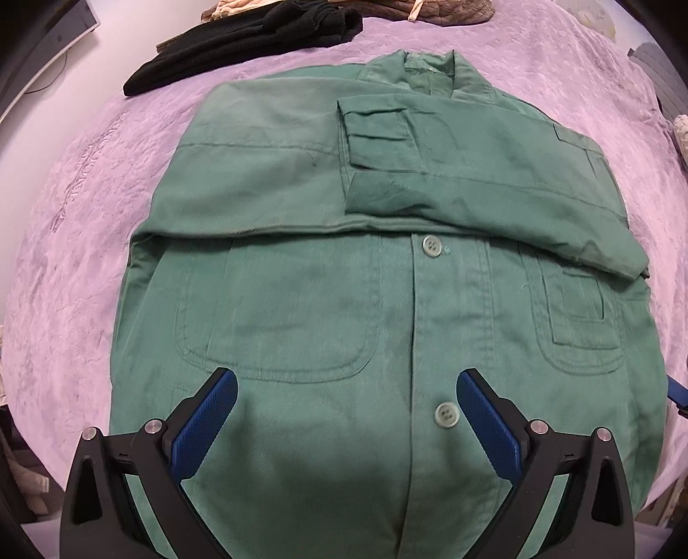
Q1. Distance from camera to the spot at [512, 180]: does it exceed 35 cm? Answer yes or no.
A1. No

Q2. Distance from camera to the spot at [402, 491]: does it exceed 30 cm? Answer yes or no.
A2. No

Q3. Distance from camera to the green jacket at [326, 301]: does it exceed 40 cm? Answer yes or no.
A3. No

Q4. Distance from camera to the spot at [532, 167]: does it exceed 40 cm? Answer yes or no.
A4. No

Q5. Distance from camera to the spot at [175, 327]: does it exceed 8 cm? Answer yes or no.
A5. Yes

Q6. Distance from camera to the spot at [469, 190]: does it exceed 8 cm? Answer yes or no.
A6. Yes

